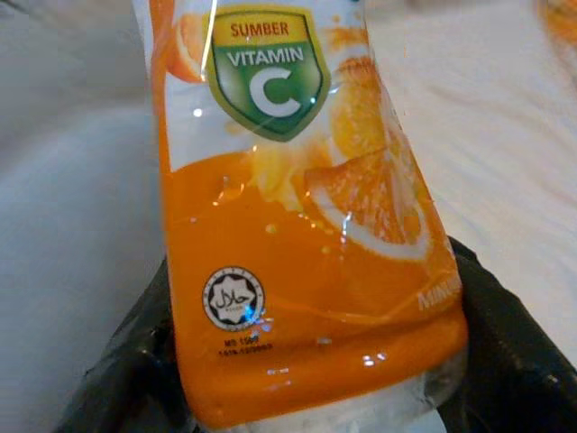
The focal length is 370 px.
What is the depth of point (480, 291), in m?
0.066
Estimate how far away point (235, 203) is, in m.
0.059
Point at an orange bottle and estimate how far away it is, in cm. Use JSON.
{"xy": [297, 207], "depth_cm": 5.9}
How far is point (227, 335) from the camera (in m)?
0.056
